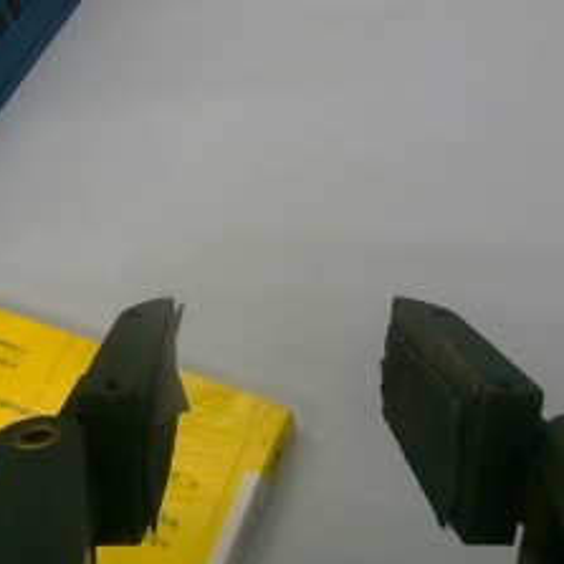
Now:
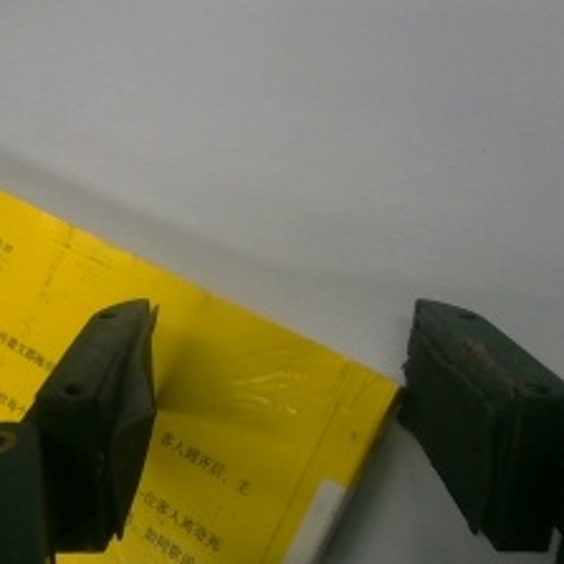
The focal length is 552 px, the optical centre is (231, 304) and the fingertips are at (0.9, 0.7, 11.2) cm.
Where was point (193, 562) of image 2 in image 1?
[160, 539]
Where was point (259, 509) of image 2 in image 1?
[205, 495]
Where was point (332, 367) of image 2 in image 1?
[248, 402]
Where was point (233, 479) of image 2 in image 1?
[188, 475]
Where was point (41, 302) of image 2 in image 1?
[48, 383]
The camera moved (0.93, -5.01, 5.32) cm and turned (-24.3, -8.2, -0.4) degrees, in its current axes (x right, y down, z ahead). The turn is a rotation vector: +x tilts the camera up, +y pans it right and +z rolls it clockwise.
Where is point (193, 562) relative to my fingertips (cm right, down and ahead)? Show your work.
In image 1: (160, 539)
Lens distortion: small
With the camera's turn undone = (160, 539) rotated by (24.3, 8.2, 0.4) degrees = (242, 291)
Shift in y = 291 - 562 = -271 px
Pixels from centre = 291 - 304 = -13 px
Depth = (focal length · move down - pixels from centre · move ahead) / shift = (552 · (-5.01) - (-13) · 5.32) / (-271) = (-2765.52 - (-69.16)) / (-271) = -2696.36 / (-271) = 9.9 cm
Right of the camera = (x - centre x) · depth / focal length = (193 - 231) · 9.9 / 552 = -0.7 cm
Down from the camera = (y - centre y) · depth / focal length = (562 - 304) · 9.9 / 552 = 4.6 cm
From the fingertips = (right, down, depth) - fingertips = (-0.7, 4.6, 9.9) - (0.9, 0.7, 11.2) = (-1.6, 3.9, -1.3) cm
Would closing now pinch that exact spot? no
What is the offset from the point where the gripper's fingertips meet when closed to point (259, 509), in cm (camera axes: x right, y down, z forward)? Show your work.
In image 1: (205, 495)
Lens distortion: small
With the camera's turn undone = (205, 495) rotated by (24.3, 8.2, 0.4) degrees = (284, 254)
Shift in y = 254 - 509 = -255 px
Pixels from centre = 254 - 304 = -50 px
Depth = (focal length · move down - pixels from centre · move ahead) / shift = (552 · (-5.01) - (-50) · 5.32) / (-255) = (-2765.52 - (-266)) / (-255) = -2499.52 / (-255) = 9.8 cm
Right of the camera = (x - centre x) · depth / focal length = (259 - 231) · 9.8 / 552 = 0.5 cm
Down from the camera = (y - centre y) · depth / focal length = (509 - 304) · 9.8 / 552 = 3.6 cm
From the fingertips = (right, down, depth) - fingertips = (0.5, 3.6, 9.8) - (0.9, 0.7, 11.2) = (-0.4, 2.9, -1.4) cm
Would closing now pinch that exact spot? no
